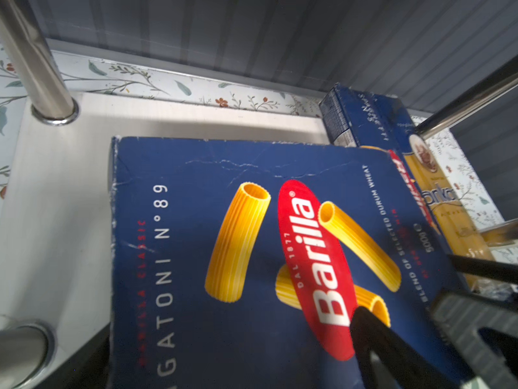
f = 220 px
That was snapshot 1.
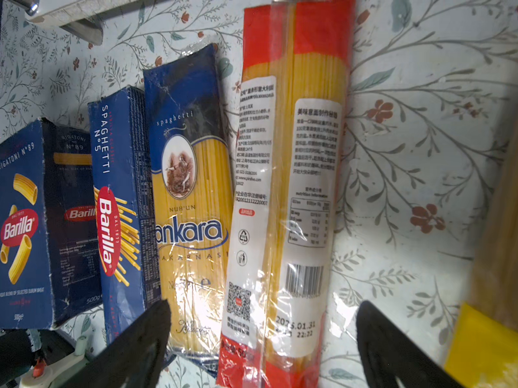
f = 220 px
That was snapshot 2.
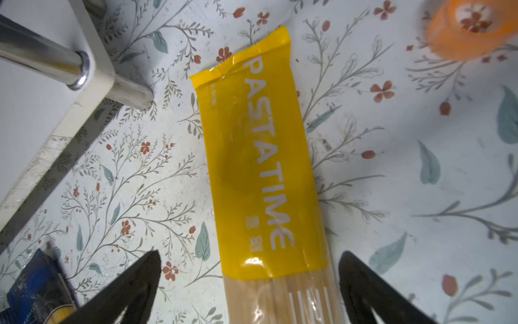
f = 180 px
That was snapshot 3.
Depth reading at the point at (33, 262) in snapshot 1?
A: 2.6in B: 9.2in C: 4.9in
C
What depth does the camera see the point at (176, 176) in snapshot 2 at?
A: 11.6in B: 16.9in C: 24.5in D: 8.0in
D
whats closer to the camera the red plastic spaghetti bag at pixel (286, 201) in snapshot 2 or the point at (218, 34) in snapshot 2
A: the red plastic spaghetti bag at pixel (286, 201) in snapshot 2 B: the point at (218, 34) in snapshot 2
A
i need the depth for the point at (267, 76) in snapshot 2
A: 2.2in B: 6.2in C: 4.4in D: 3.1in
B
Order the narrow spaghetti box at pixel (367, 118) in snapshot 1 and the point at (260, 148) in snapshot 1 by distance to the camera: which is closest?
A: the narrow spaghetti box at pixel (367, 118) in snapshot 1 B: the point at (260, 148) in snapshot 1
B
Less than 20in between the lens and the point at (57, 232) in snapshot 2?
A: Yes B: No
A
